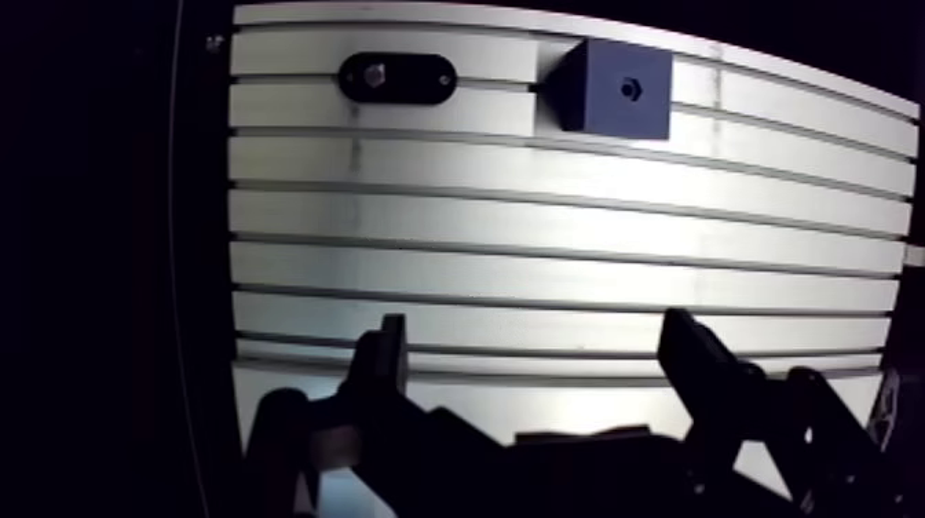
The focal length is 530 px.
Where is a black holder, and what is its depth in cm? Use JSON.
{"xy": [426, 81], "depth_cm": 43.9}
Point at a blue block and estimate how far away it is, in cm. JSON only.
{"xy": [599, 104], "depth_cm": 38.6}
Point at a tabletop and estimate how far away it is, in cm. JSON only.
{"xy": [551, 262], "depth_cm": 48.6}
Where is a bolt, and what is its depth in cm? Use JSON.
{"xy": [373, 77], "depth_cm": 43.3}
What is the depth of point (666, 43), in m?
0.438
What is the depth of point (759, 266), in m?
0.493
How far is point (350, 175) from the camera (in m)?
0.468
